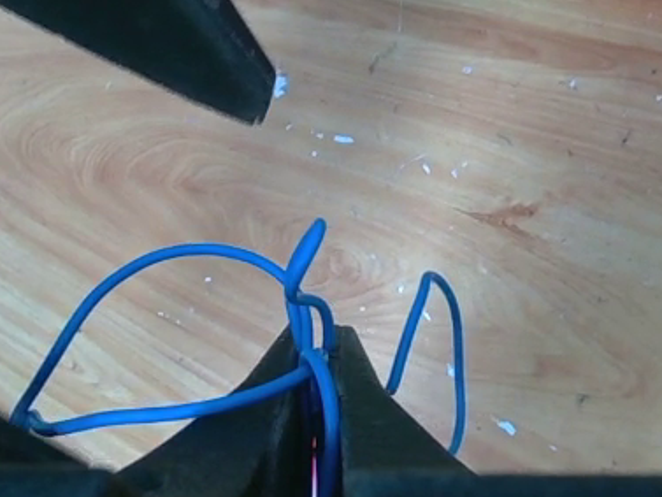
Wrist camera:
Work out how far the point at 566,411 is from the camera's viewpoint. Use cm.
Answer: 23.6
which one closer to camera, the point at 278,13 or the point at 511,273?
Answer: point at 511,273
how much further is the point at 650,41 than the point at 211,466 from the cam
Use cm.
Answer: 17.3
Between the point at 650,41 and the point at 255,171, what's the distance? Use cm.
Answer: 15.7
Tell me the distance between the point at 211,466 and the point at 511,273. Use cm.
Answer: 19.1
